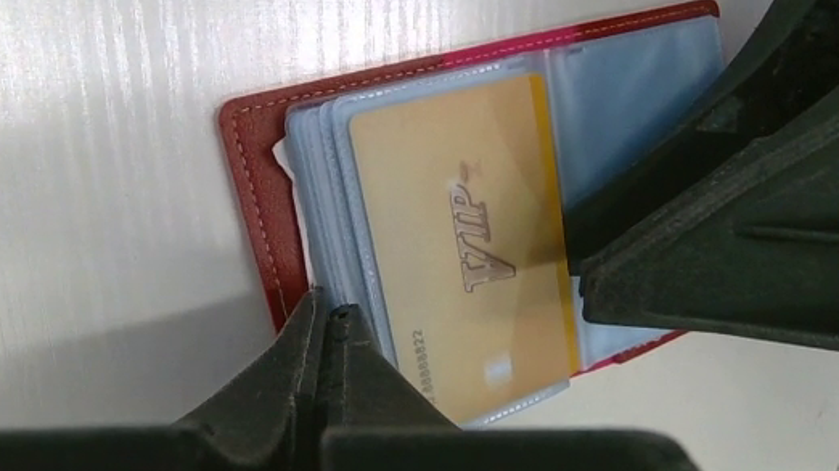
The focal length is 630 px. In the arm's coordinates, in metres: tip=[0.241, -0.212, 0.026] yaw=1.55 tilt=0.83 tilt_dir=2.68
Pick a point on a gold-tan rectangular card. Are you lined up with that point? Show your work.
Gold-tan rectangular card: at (455, 166)
Going straight down, the gripper lands at: (320, 307)
Gap right in the picture: about 0.031 m
Gap up in the picture: about 0.036 m
Picture right, in the arm's axes = (cos(yaw), sin(yaw)) = (cos(1.55), sin(1.55)) = (0.021, 1.000)
Picture up, in the arm's axes = (-sin(yaw), cos(yaw)) = (-1.000, 0.021)
Move = gap right * picture right + gap up * picture up = 0.031 * (0.021, 1.000) + 0.036 * (-1.000, 0.021) = (-0.035, 0.032) m
Target = tip + move = (0.241, -0.212) + (-0.035, 0.032) = (0.206, -0.180) m
Distance to move = sqrt((-0.035)^2 + 0.032^2) = 0.047 m
Lined up (within 0.02 m)? 0.047 >= 0.02, so no
